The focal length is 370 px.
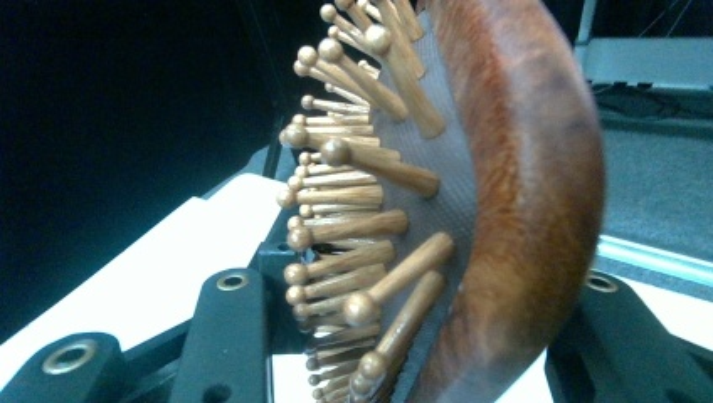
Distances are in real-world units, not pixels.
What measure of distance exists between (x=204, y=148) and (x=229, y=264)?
98.3cm

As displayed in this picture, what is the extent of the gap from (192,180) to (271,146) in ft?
1.153

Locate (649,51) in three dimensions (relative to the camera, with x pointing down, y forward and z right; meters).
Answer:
(-0.495, 1.196, 0.969)

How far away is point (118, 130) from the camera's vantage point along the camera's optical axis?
3.416ft

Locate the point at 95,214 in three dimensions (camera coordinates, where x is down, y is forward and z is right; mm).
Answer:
(38, 1041, -748)

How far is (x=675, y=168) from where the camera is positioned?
4.171ft

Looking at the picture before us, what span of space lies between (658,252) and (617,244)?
0.320ft

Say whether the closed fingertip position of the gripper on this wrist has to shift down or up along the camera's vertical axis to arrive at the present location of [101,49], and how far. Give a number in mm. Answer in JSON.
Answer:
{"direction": "up", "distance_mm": 405}

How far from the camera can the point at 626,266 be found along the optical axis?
1.063 m

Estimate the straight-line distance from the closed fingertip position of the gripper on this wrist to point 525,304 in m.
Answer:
0.066

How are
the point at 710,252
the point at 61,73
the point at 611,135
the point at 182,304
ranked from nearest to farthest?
the point at 182,304
the point at 61,73
the point at 710,252
the point at 611,135

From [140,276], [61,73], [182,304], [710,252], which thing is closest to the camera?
[182,304]

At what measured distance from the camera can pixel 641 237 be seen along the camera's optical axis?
1.093m

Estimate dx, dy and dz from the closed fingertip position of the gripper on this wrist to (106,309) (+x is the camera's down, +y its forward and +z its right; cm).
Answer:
(12.0, 30.7, -29.7)

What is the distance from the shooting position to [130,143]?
1.076 meters

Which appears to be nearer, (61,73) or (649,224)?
(61,73)

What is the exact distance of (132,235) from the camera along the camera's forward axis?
3.763ft

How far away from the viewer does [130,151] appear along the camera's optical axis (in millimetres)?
1082

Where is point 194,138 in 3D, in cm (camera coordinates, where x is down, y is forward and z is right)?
(-21.5, 125.4, -55.6)

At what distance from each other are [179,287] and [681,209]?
142.5 cm

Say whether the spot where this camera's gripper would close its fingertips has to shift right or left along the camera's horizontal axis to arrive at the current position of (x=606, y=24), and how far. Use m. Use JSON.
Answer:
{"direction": "right", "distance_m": 0.840}

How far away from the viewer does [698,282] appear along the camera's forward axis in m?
0.990

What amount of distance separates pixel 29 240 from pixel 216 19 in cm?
84.2

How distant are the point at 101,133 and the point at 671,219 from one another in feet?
5.578

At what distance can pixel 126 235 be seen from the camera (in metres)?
1.129

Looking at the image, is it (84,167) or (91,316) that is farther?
(84,167)

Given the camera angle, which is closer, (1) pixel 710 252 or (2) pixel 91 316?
(2) pixel 91 316
